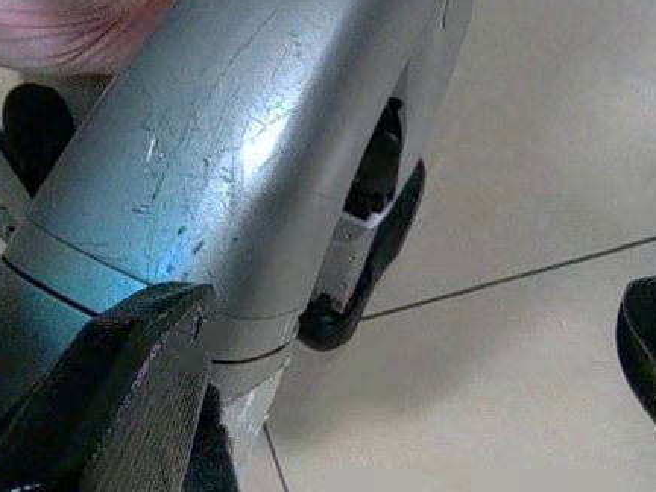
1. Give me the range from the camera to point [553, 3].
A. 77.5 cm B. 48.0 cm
B
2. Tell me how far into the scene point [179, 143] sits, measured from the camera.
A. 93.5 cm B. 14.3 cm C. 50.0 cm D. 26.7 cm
B
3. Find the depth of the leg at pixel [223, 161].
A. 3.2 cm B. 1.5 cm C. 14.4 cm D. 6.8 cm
C
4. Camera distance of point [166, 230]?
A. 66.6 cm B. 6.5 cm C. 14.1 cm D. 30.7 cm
C
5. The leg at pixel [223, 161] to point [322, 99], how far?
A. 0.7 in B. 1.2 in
B
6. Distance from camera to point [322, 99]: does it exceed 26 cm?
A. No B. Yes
A
